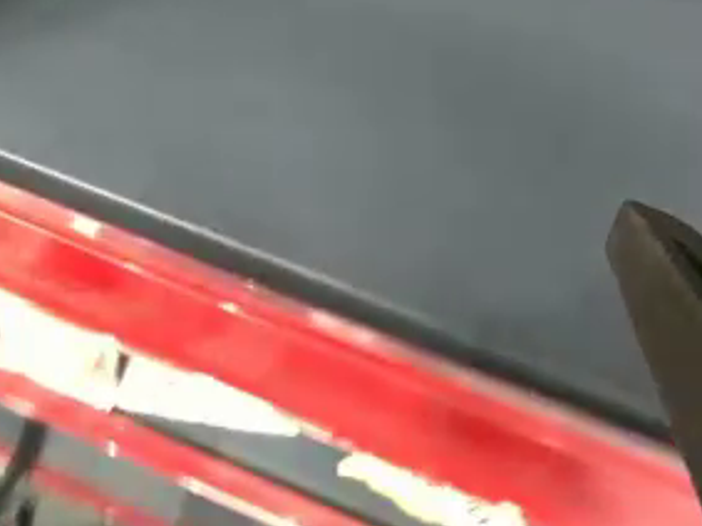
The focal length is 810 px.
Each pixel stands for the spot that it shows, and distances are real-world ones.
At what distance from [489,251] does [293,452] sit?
0.413 meters

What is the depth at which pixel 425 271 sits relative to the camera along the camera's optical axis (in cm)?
22.3

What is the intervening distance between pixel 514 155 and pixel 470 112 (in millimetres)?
18

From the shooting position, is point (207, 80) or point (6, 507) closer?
point (207, 80)

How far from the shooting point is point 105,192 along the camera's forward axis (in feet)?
0.729

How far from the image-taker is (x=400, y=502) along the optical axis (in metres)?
0.595

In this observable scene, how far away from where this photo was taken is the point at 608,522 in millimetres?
219

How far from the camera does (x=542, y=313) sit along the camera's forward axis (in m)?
0.221

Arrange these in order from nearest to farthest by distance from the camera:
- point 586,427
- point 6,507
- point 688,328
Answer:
1. point 688,328
2. point 586,427
3. point 6,507

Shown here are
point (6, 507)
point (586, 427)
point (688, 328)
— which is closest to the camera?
point (688, 328)

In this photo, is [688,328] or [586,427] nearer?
[688,328]

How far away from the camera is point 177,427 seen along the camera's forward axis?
1.996 ft

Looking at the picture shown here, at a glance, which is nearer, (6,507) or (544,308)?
(544,308)

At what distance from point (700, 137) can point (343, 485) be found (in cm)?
41.7

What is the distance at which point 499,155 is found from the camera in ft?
0.792

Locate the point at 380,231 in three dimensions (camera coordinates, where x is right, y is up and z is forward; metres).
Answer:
(0.008, 0.008, 0.227)

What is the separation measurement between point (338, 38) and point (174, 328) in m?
0.102

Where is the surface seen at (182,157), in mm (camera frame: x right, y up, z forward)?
(-48, 30, 230)

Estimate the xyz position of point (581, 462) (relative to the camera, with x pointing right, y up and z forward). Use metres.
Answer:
(0.056, -0.050, 0.213)

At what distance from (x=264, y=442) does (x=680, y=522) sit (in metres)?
0.428

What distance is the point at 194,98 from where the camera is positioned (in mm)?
239

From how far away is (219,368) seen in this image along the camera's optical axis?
0.757 ft

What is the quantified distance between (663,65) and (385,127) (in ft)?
0.287
